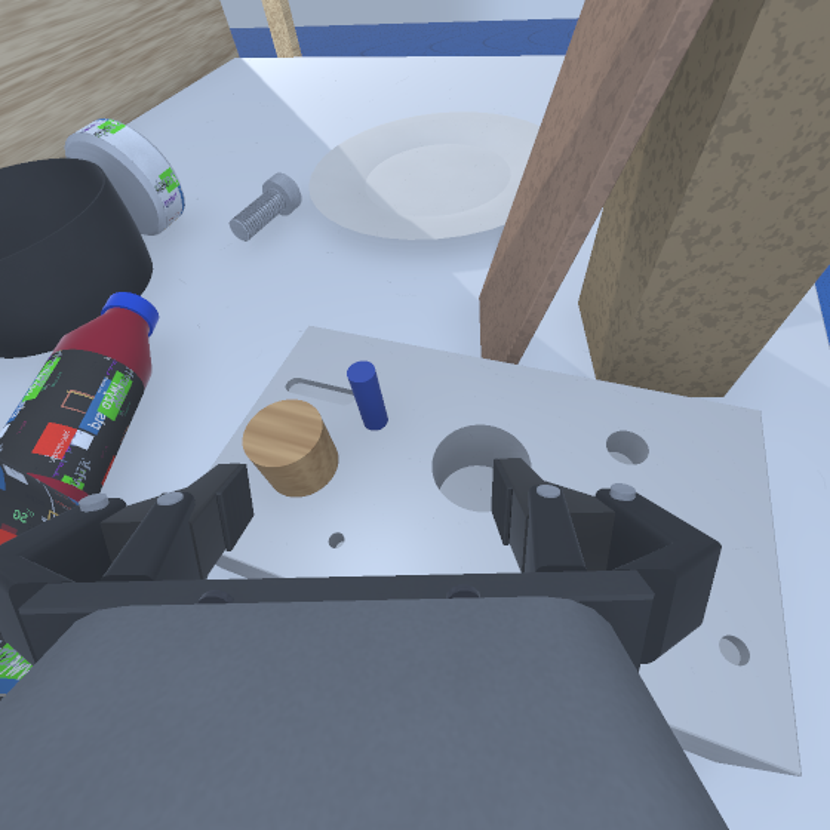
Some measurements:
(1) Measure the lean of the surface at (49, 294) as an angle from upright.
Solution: 4°
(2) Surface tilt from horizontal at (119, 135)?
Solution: 31°
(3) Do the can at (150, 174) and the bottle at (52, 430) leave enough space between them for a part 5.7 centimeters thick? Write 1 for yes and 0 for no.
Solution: 1
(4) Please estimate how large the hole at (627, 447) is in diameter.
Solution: 1.6 centimeters
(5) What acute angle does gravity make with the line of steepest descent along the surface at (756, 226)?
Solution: 0°
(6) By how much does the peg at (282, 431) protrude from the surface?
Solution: 2.5 centimeters
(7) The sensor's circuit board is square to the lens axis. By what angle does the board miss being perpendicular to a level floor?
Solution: 54°
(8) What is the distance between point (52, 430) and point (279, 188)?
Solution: 26.6 centimeters
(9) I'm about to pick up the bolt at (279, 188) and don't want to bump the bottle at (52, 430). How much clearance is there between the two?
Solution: 10.6 centimeters
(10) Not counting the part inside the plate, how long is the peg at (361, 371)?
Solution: 3.2 centimeters
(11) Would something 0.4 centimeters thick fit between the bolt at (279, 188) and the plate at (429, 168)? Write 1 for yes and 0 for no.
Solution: 1
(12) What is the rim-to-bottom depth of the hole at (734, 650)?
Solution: 0.5 centimeters
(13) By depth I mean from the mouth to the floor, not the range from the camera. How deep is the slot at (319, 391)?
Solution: 0.4 centimeters
